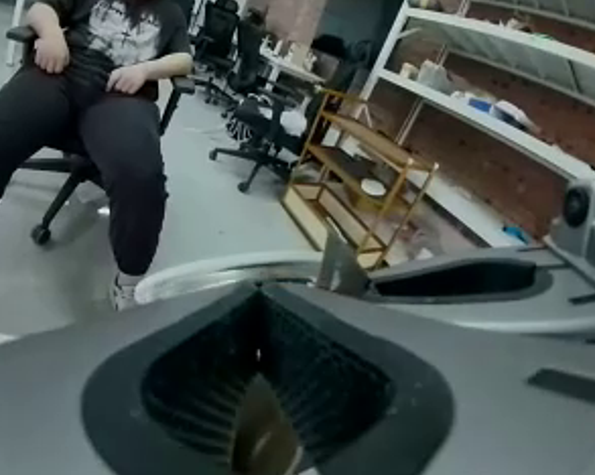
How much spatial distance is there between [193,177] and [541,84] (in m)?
2.182

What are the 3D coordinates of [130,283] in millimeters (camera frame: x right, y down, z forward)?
(-478, 156, 853)

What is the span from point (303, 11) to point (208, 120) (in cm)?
215.6

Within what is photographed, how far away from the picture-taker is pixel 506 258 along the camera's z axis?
0.143m

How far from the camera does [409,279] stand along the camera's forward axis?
0.153 meters

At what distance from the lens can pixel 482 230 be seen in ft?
4.339

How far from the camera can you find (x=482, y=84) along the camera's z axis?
1747mm

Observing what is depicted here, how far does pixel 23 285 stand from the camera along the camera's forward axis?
75.1 centimetres

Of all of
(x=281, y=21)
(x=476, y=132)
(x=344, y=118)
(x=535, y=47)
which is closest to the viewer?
(x=535, y=47)

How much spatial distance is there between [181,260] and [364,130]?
113.2cm

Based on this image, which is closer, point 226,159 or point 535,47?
point 535,47

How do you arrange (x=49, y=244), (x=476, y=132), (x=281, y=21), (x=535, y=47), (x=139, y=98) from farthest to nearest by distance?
(x=281, y=21) > (x=476, y=132) > (x=535, y=47) > (x=49, y=244) > (x=139, y=98)

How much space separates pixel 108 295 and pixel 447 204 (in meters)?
1.458

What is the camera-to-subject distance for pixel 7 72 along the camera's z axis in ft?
4.778

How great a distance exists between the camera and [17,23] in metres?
1.334

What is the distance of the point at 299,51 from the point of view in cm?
299.4

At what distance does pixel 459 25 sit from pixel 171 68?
4.719 feet

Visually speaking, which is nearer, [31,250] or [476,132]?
[31,250]

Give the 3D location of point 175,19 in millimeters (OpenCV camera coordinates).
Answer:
(-464, -817, 911)

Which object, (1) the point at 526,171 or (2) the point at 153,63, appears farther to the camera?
(1) the point at 526,171

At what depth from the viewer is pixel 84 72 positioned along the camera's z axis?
67.3 centimetres

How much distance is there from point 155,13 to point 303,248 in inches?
52.63

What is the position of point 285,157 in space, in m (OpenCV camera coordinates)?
(-0.087, -0.603, 2.294)
